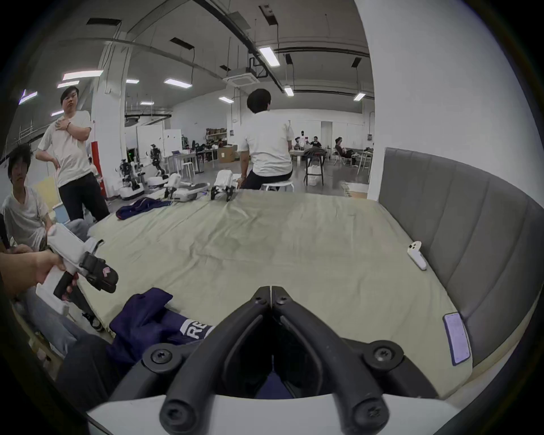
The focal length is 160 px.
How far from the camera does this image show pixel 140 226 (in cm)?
68.3

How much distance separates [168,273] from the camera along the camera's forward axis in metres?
0.418

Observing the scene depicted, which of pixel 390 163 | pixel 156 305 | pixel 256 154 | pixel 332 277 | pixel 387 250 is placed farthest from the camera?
pixel 256 154

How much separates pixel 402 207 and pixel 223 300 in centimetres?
87.4

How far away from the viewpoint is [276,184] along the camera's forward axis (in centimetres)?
135.3

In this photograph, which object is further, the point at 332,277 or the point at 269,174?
the point at 269,174

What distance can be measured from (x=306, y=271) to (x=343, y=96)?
8.927 meters

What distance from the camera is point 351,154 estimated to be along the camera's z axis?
610.8 cm

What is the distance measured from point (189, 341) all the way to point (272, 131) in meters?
1.395

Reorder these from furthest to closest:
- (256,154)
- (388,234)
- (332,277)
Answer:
(256,154)
(388,234)
(332,277)

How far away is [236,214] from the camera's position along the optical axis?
30.94 inches

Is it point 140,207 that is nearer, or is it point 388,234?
point 388,234

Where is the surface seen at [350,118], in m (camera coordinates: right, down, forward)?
(3.797, -4.820, 6.272)

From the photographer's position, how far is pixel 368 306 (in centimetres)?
31.2

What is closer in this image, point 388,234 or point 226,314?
point 226,314

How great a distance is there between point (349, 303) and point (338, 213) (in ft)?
1.758

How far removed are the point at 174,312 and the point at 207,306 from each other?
8.3cm

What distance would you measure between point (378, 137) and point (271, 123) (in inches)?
37.02

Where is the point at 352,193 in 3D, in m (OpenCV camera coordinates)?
(1.431, -0.440, 2.632)

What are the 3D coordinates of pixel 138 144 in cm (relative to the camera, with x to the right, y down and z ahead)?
(-400.8, -218.9, 338.4)

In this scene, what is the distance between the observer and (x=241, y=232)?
63.3 centimetres

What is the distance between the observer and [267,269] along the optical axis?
17.81 inches

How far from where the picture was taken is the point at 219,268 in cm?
45.5
